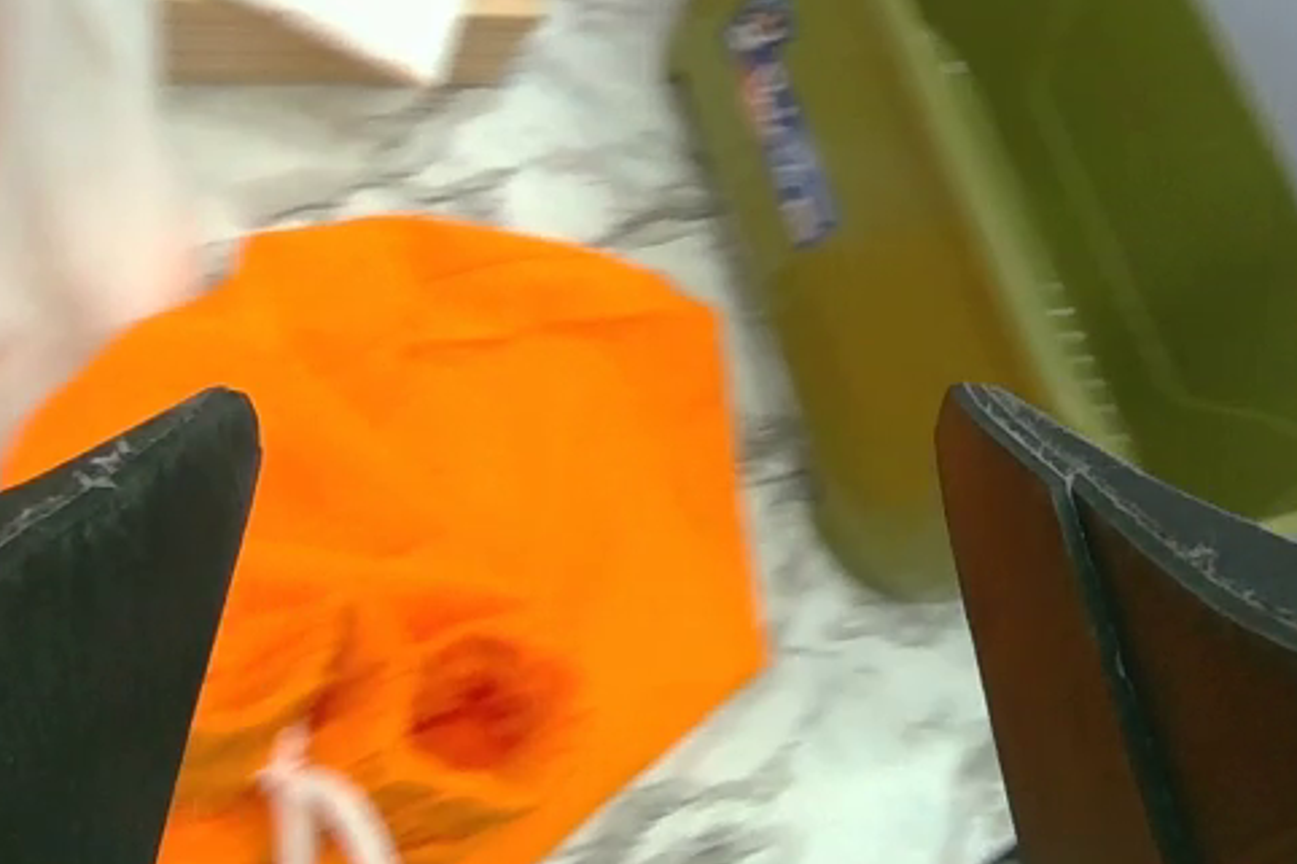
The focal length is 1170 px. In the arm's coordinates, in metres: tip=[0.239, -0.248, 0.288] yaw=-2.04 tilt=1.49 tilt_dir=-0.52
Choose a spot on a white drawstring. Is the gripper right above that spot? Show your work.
White drawstring: at (318, 803)
Spot straight below the gripper: (257, 678)
Gap right in the image ≈ 0.018 m
Gap up in the image ≈ -0.022 m
Image right, in the arm's axes = (cos(yaw), sin(yaw)) = (cos(-2.04), sin(-2.04)) = (-0.452, -0.892)
Image up, in the arm's axes = (-sin(yaw), cos(yaw)) = (0.892, -0.452)
Move = gap right * image right + gap up * image up = 0.018 * (-0.452, -0.892) + (-0.022) * (0.892, -0.452) = (-0.028, -0.006) m
Goal = tip + move = (0.239, -0.248) + (-0.028, -0.006) = (0.211, -0.254) m
Distance to move = sqrt((-0.028)^2 + (-0.006)^2) = 0.029 m
Lined up (within 0.02 m)? 0.029 >= 0.02, so no
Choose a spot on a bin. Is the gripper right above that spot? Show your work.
Bin: at (937, 232)
Spot straight below the gripper: (257, 678)
Gap right in the image ≈ 0.220 m
Gap up in the image ≈ 0.194 m
Image right, in the arm's axes = (cos(yaw), sin(yaw)) = (cos(-2.04), sin(-2.04)) = (-0.452, -0.892)
Image up, in the arm's axes = (-sin(yaw), cos(yaw)) = (0.892, -0.452)
Move = gap right * image right + gap up * image up = 0.220 * (-0.452, -0.892) + 0.194 * (0.892, -0.452) = (0.074, -0.284) m
Goal = tip + move = (0.239, -0.248) + (0.074, -0.284) = (0.313, -0.532) m
Distance to move = sqrt(0.074^2 + (-0.284)^2) = 0.293 m
Lined up (within 0.02 m)? 0.293 >= 0.02, so no
